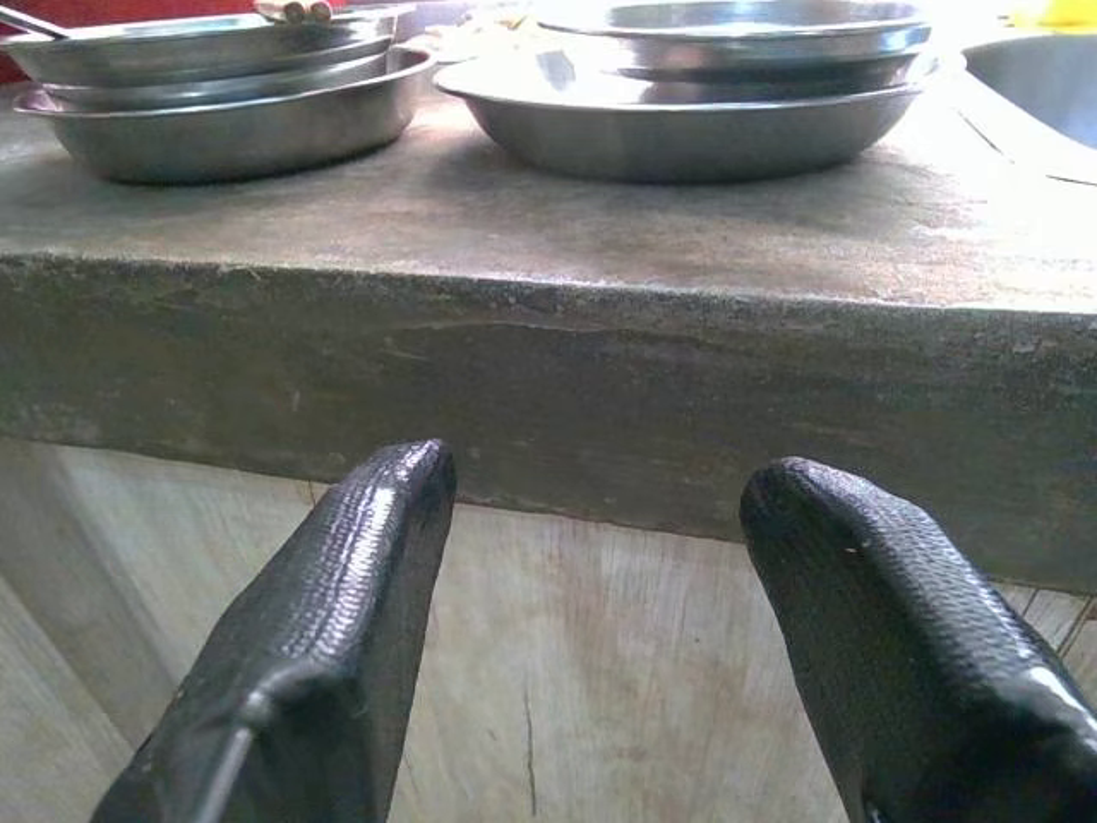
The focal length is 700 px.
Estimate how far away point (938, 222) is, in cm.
19.9
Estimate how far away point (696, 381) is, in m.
0.17
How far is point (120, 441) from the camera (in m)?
0.25
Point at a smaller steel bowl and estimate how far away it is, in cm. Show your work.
Position in the image: (177, 95)
Edge pixels: (55, 102), (384, 68)
Span in pixels = sqrt((384 - 55)^2 + (102 - 68)^2) = 331 px
Actual span ≈ 12.0 cm
Depth = focal length * actual span / span in pixels = 700 * 12.0 / 331 = 25.4 cm
